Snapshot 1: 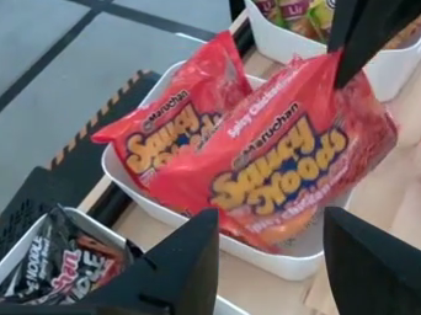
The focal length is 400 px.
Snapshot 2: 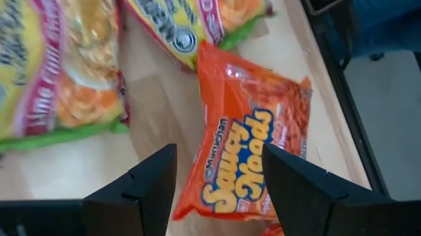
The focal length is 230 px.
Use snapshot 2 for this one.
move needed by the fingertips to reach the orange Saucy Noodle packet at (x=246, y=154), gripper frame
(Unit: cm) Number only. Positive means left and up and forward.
(-3, -4, 7)
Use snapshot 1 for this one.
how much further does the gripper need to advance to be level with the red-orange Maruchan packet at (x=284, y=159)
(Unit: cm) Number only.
13
